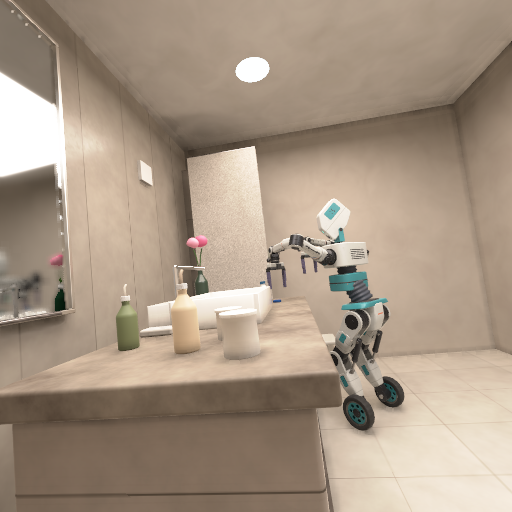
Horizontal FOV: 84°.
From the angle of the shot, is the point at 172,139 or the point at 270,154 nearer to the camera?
the point at 172,139

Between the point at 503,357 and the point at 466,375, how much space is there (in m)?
0.67

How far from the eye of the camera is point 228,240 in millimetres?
2810

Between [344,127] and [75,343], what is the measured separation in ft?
11.11

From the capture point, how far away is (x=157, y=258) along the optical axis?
249.1cm

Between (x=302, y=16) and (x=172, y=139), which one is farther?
(x=172, y=139)

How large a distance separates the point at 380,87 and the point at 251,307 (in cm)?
275.2

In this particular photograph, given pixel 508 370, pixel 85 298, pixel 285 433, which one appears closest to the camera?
pixel 285 433

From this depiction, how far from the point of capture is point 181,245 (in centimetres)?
307.4

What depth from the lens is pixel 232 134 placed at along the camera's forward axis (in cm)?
333.0

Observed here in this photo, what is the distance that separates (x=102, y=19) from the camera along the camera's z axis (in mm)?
1760

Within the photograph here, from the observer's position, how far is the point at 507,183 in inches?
100.96

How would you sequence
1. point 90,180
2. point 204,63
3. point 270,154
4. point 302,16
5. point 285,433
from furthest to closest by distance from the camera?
point 270,154 > point 204,63 > point 302,16 > point 90,180 > point 285,433

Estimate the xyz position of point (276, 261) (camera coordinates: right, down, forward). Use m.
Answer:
(0.143, 0.038, 1.966)

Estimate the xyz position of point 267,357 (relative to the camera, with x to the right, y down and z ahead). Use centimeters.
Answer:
(2.8, 24.4, 67.6)

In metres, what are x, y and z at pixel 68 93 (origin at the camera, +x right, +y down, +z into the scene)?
(-1.101, -0.955, 1.652)

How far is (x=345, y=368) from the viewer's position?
2.01 m

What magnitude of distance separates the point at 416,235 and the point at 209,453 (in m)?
3.27

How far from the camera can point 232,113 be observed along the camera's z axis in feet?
9.55

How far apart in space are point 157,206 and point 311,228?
1733mm

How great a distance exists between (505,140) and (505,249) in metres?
1.00

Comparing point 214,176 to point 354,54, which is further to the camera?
point 214,176

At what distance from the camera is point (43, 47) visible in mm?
1458
